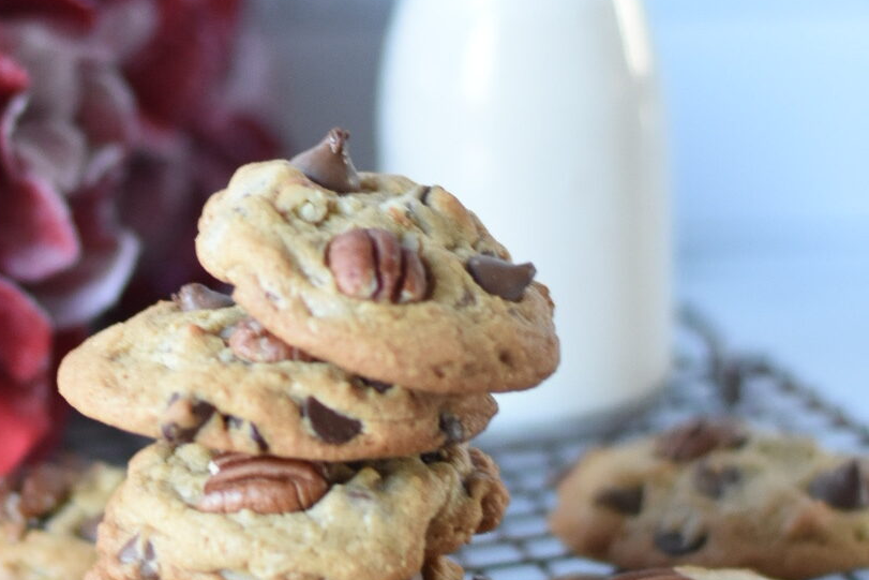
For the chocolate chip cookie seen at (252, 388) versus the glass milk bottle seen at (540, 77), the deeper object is the glass milk bottle.
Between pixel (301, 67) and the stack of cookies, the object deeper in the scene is pixel (301, 67).
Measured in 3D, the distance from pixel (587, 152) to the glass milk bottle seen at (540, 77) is 0.021 meters.
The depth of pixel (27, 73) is 0.681 meters.
